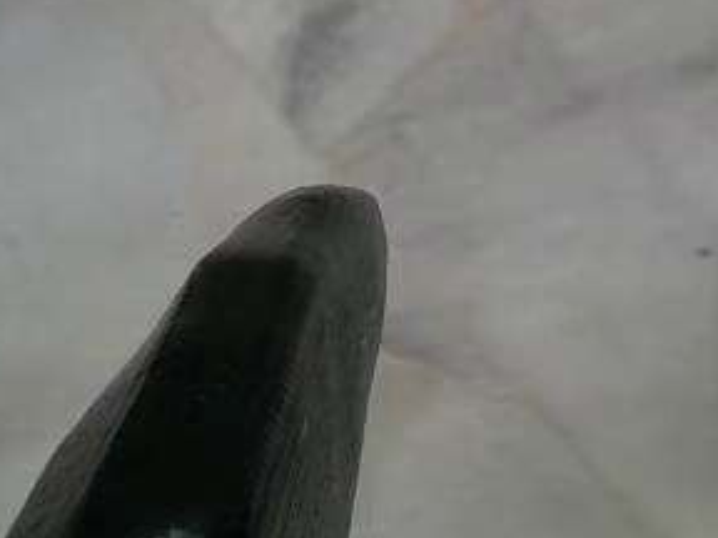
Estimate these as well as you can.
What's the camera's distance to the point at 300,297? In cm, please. 7.4 centimeters.
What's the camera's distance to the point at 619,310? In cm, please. 63.1 centimeters.
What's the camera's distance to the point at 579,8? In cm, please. 62.6 centimeters.
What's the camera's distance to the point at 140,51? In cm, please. 69.9 centimeters.
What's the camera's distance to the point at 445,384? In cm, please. 66.0 centimeters.
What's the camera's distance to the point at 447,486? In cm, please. 66.5 centimeters.
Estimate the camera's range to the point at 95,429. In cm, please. 6.8 centimeters.
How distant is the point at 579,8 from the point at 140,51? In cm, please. 29.5 centimeters.
